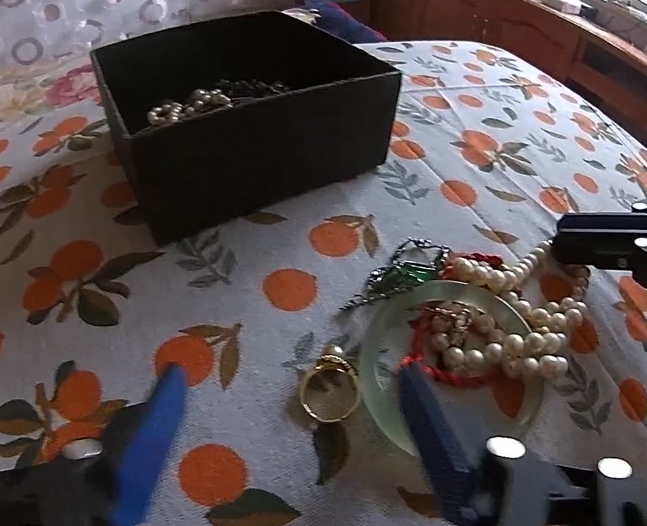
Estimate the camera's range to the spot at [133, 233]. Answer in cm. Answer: 17.0
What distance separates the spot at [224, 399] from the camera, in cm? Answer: 12.5
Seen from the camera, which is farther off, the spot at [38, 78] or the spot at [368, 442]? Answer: spot at [38, 78]
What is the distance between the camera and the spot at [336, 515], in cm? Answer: 10.4
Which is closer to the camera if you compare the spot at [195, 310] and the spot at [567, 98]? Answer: spot at [195, 310]
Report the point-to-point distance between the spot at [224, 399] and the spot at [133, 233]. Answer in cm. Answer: 9.2
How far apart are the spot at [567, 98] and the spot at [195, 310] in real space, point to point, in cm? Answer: 40.3
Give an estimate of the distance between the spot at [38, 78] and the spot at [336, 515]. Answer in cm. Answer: 130.6
